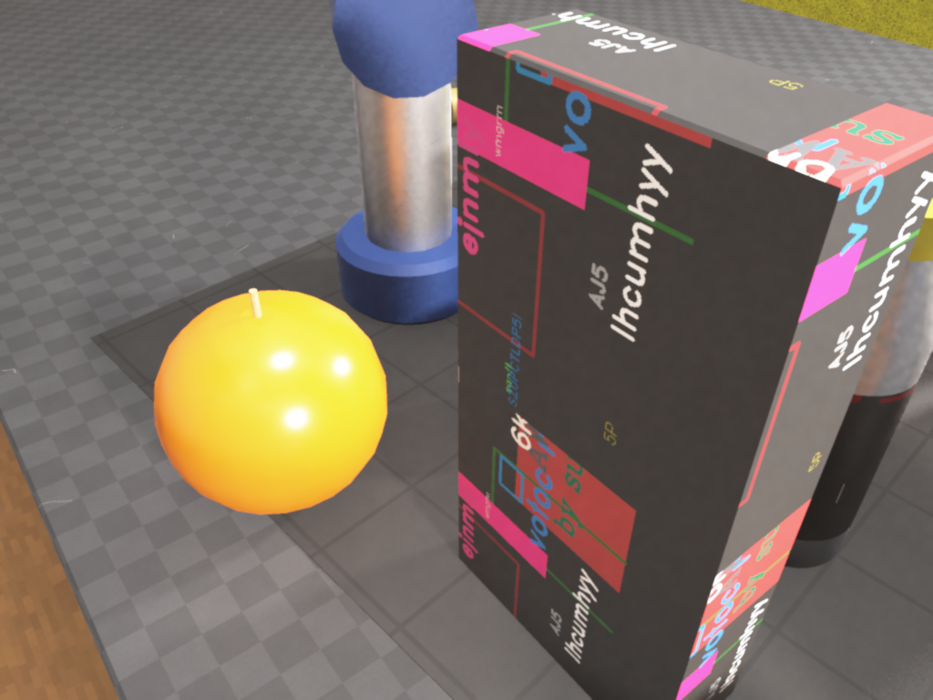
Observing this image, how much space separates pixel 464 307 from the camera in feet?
0.690

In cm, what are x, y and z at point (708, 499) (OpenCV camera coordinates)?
(5.0, 3.1, 16.1)

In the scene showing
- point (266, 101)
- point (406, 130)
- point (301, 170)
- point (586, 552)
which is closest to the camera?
point (586, 552)

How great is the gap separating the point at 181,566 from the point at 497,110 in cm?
20.0

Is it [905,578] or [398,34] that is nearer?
[905,578]

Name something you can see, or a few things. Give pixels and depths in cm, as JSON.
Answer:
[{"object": "box", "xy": [660, 332], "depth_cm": 15.4}]

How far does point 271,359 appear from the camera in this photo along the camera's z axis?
0.832 ft

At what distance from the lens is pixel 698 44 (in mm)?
762

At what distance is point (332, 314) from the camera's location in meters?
0.278

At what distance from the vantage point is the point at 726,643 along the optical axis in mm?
205

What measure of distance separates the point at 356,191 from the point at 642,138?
1.279 ft

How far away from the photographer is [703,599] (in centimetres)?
17.5

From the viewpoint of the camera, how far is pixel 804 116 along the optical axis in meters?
0.133

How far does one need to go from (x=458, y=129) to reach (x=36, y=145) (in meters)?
0.502

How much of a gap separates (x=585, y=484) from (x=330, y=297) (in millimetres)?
246

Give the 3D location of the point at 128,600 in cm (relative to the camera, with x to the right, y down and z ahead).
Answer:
(-11.5, 8.5, 26.7)

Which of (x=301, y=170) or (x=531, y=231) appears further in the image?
(x=301, y=170)

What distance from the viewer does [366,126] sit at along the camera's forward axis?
0.348 m
